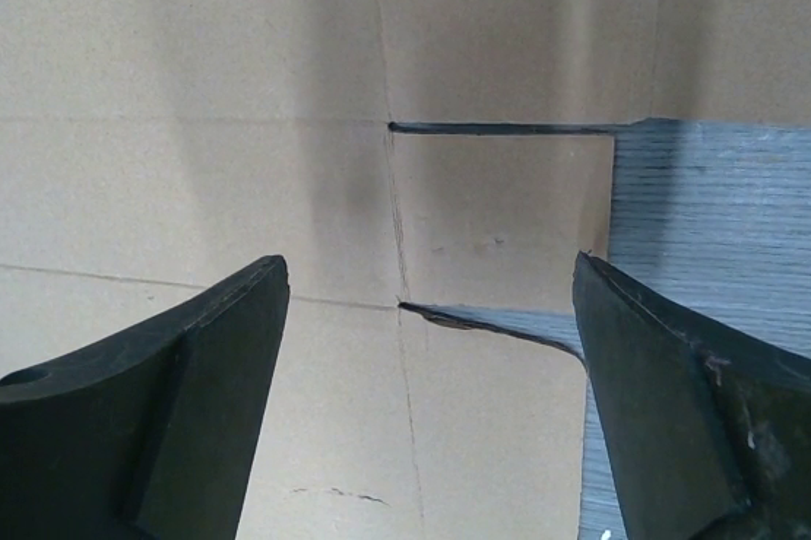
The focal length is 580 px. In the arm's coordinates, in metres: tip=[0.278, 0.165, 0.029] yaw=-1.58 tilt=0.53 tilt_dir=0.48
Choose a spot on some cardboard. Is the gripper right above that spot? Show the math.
Cardboard: pixel (497, 210)
Going straight down, the gripper lands at: (440, 237)
Gap right in the image: about 0.016 m
Gap up in the image: about 0.010 m
Image right, in the arm's axes = (cos(yaw), sin(yaw)) = (cos(-1.58), sin(-1.58)) = (-0.009, -1.000)
Image up, in the arm's axes = (-sin(yaw), cos(yaw)) = (1.000, -0.009)
Move = gap right * image right + gap up * image up = 0.016 * (-0.009, -1.000) + 0.010 * (1.000, -0.009) = (0.010, -0.016) m
Goal = tip + move = (0.278, 0.165) + (0.010, -0.016) = (0.288, 0.149) m
Distance to move = sqrt(0.010^2 + (-0.016)^2) = 0.019 m
Lined up (within 0.02 m)? 0.019 < 0.02, so yes
